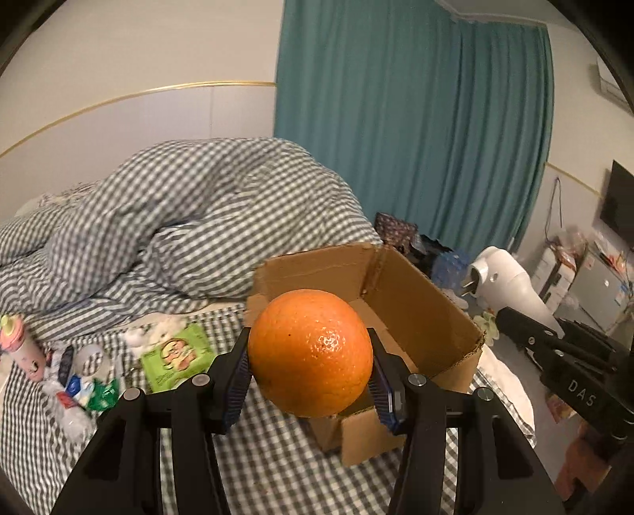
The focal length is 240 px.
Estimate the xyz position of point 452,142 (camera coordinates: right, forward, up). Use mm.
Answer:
(1294, 1689, 1155)

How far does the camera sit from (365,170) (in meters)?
1.64

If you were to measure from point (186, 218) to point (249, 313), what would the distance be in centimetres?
25.7

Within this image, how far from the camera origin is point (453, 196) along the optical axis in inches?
76.17

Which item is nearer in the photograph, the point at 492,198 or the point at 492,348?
the point at 492,348

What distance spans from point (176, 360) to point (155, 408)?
0.36 meters

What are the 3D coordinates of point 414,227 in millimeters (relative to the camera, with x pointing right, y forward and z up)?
(930, 1967, 383)

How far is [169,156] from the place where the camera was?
0.38m

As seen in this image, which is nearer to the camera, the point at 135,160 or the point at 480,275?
the point at 480,275

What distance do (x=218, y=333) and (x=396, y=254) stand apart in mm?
375

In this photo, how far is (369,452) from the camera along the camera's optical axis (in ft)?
0.72

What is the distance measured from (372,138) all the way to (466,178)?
39.09 inches

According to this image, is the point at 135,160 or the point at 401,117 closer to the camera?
the point at 135,160

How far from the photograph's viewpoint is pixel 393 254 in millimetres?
441

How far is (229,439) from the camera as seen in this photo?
0.930 feet

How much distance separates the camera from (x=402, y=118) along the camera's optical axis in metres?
1.47

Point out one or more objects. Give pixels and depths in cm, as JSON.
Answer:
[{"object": "open cardboard box", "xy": [420, 313], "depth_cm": 38.5}]

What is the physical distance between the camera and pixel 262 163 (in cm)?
53.2
